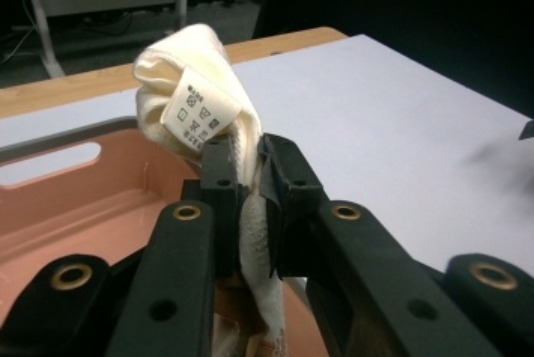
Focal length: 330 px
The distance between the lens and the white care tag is 102 mm.
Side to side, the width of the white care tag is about 18 mm.
